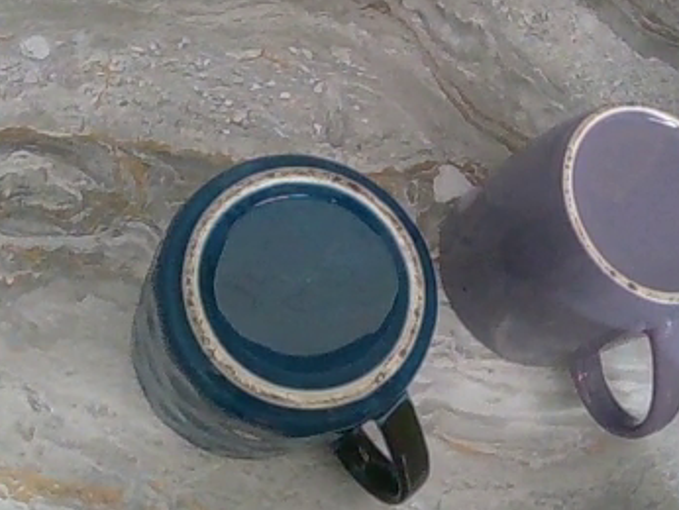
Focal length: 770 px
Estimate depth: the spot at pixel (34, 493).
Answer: The camera sees the spot at pixel (34, 493) at a depth of 0.258 metres.
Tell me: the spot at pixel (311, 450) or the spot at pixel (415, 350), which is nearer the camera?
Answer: Checking the spot at pixel (311, 450) against the spot at pixel (415, 350), the one with less depth is the spot at pixel (415, 350).
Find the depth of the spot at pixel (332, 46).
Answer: The depth of the spot at pixel (332, 46) is 0.342 metres.
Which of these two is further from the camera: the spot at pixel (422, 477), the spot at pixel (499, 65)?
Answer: From the camera's viewpoint, the farther of the spot at pixel (422, 477) and the spot at pixel (499, 65) is the spot at pixel (499, 65).
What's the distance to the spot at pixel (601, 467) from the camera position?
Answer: The estimated depth of the spot at pixel (601, 467) from the camera is 0.319 metres.
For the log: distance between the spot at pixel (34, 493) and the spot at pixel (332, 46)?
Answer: The estimated distance from the spot at pixel (332, 46) to the spot at pixel (34, 493) is 0.216 metres.
